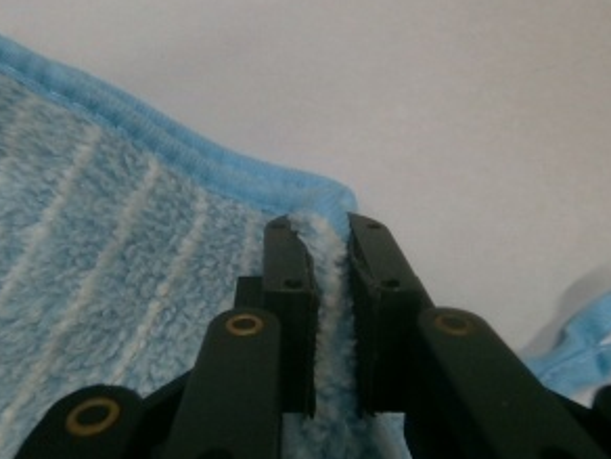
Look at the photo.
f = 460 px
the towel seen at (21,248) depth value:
10.6 cm
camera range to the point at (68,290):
10.4 cm
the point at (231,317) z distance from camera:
7.4 cm
